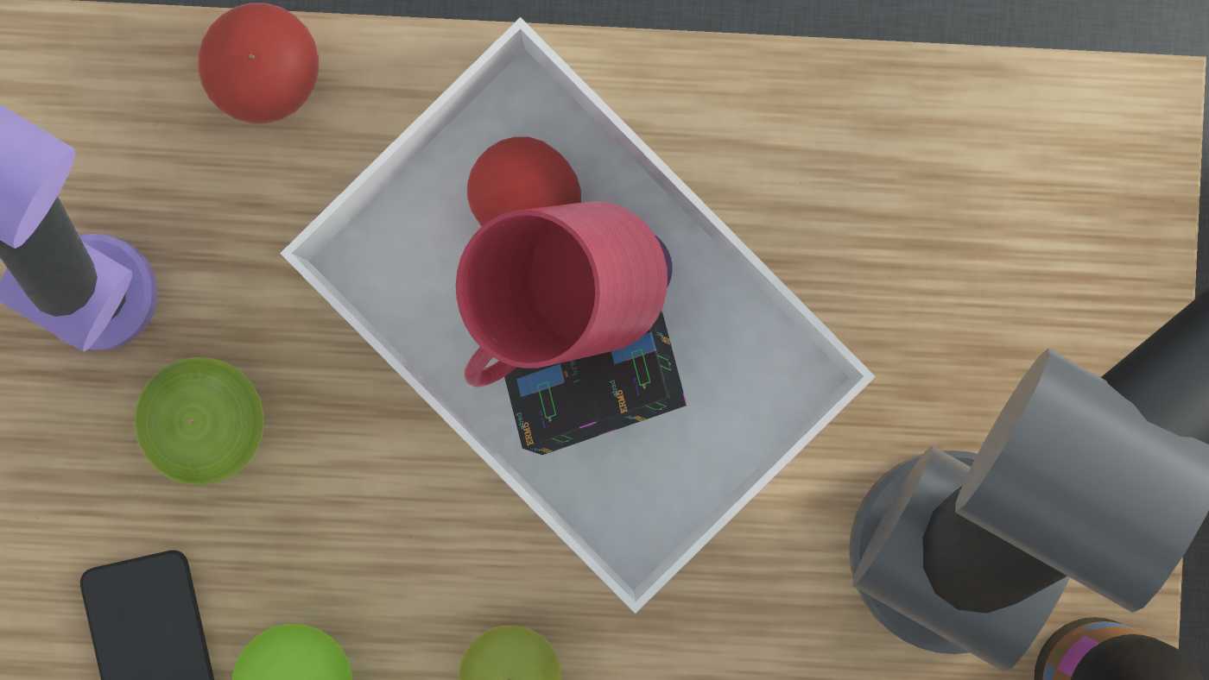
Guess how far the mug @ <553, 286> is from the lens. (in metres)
2.01
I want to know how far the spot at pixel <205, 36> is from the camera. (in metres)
2.05
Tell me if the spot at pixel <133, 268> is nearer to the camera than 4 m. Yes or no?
yes
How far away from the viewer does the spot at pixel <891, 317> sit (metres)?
2.10
